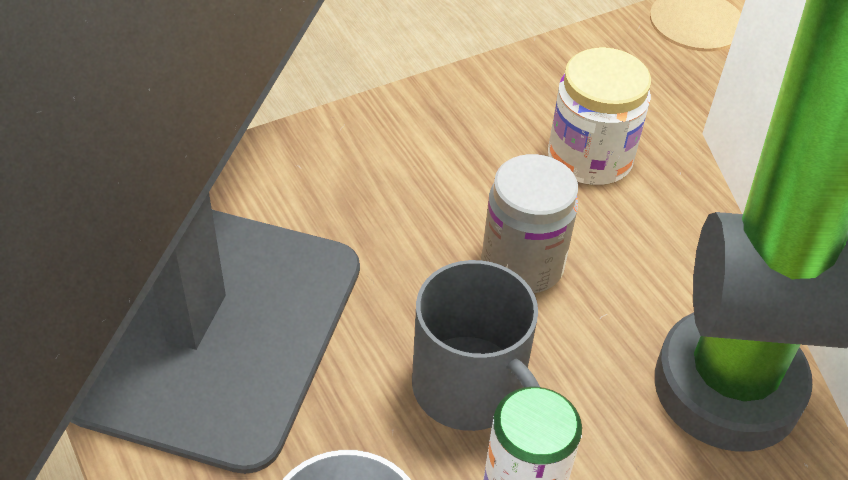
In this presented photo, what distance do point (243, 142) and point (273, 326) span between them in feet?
0.716

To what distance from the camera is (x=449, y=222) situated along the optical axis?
0.912 meters

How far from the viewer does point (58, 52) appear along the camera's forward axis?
0.495 m

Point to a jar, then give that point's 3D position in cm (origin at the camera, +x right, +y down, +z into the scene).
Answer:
(531, 219), at (8.0, -1.5, 79.4)

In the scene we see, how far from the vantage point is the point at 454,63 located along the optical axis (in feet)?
3.449

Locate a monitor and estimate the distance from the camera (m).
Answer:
(132, 197), 0.609 m

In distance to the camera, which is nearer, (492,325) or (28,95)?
(28,95)

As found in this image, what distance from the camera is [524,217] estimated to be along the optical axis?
0.794 metres

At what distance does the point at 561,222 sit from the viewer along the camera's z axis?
80.6 centimetres

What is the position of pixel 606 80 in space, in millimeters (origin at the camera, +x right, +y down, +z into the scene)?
(152, -133, 889)

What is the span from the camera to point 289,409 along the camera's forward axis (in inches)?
30.41

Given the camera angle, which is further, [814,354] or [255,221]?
[255,221]

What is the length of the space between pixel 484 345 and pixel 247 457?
20.0cm

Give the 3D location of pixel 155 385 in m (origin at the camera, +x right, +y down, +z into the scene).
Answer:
(-0.197, 0.107, 0.781)

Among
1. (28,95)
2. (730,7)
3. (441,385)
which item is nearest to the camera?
(28,95)

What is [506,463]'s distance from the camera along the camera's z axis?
630 millimetres

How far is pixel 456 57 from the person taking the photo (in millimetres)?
2112

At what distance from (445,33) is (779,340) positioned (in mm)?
1556

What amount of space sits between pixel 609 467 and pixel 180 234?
1.125 feet
